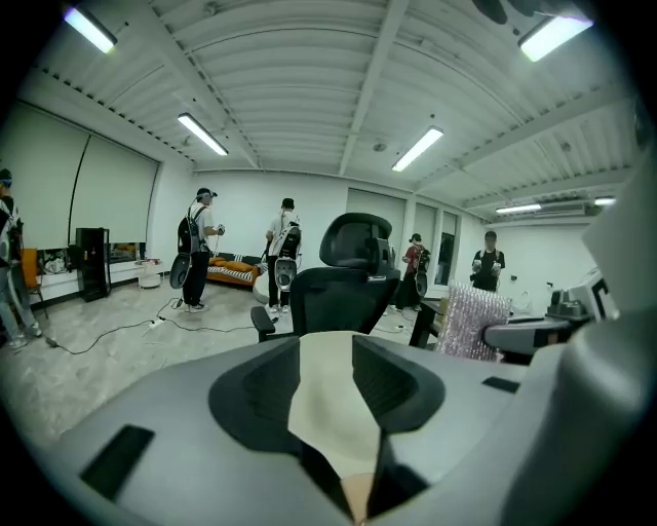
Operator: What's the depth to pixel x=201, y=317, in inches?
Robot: 63.3
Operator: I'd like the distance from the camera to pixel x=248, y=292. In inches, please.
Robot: 109.5
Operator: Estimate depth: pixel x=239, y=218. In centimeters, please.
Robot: 328.4
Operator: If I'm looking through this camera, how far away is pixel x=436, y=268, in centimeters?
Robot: 388.8
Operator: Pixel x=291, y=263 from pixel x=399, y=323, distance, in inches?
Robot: 80.0
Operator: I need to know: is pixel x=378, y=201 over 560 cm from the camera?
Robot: no
